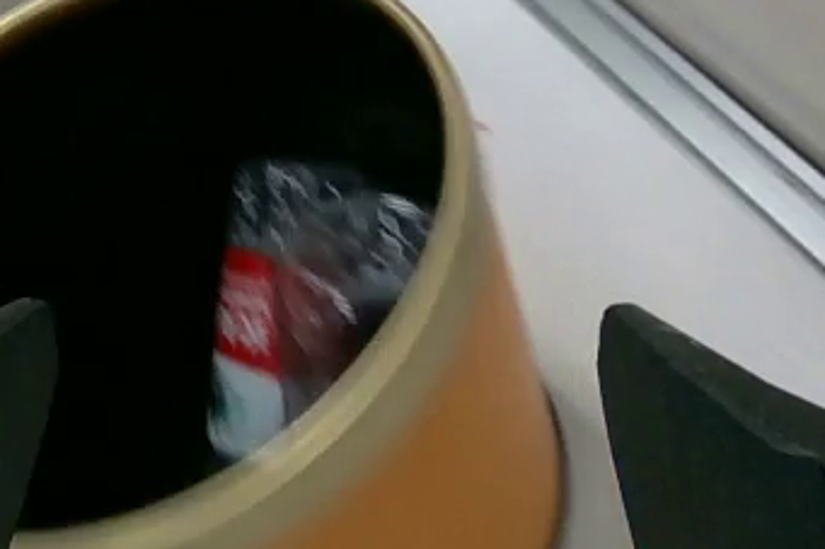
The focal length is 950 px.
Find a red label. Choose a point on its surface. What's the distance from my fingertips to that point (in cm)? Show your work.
Where the fingertips would meet: pixel (322, 323), depth ≈ 14.9 cm
Red label: pixel (245, 318), depth ≈ 40.1 cm
Forward = object depth - fingertip depth = 40.1 - 14.9 = 25.2 cm
Right of the fingertips ≈ -4.3 cm
Down from the fingertips ≈ 3.0 cm
Distance = √(forward² + right² + down²) = √(25.2² + (-4.3)² + 3.0²) = 25.7 cm
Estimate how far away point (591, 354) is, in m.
0.504
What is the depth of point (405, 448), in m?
0.266
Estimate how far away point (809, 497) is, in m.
0.079
